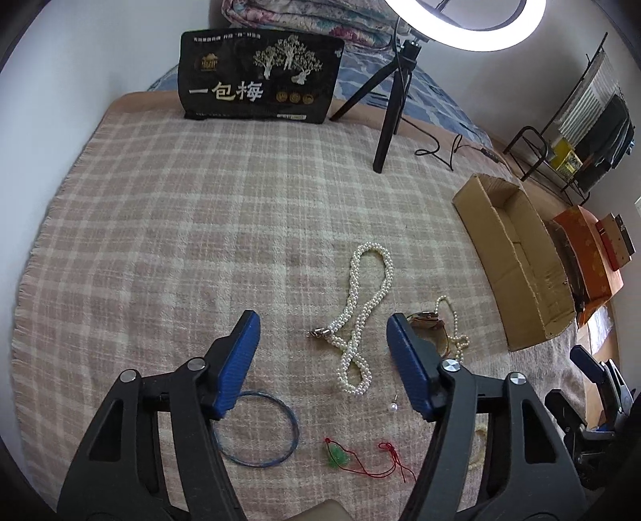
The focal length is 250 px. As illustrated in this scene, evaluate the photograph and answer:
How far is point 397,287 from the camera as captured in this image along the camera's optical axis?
0.805 ft

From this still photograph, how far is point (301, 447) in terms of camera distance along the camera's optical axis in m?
0.15

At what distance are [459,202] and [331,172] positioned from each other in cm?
20.0

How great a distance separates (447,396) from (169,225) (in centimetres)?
25.8

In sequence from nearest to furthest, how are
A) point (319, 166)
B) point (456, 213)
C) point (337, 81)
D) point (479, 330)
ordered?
point (479, 330)
point (319, 166)
point (456, 213)
point (337, 81)

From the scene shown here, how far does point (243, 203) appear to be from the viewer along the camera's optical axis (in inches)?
9.90

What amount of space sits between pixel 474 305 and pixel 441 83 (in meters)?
1.72

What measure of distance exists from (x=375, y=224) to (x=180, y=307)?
221 millimetres

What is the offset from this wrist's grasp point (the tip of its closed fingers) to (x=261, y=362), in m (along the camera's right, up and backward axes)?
(-0.048, -0.054, -0.050)

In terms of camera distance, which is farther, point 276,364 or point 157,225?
point 157,225

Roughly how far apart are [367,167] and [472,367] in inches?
11.59

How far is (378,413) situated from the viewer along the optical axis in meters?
0.18

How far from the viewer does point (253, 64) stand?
264mm

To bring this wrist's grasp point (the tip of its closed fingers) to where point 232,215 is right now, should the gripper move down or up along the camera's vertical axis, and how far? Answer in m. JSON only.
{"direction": "up", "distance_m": 0.073}

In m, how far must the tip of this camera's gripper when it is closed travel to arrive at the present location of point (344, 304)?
0.10

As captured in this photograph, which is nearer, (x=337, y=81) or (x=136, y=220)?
(x=136, y=220)

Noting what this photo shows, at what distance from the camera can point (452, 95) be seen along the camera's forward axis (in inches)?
52.54

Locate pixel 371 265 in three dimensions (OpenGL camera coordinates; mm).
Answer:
(52, -13, -253)

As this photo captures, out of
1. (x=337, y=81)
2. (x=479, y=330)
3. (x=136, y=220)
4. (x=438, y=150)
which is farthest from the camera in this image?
(x=337, y=81)

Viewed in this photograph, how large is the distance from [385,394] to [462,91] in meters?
1.96

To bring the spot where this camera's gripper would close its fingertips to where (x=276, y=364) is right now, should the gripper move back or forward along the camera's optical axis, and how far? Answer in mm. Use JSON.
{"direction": "forward", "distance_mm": 53}

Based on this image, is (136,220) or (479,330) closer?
(136,220)

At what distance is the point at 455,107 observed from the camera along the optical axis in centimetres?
72.2

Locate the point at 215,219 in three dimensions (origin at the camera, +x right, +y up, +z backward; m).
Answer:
(-0.107, 0.034, -0.234)

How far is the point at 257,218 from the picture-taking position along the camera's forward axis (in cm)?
24.6

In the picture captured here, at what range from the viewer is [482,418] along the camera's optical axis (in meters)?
0.19

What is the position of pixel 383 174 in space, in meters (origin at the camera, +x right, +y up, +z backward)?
(0.088, 0.111, -0.333)
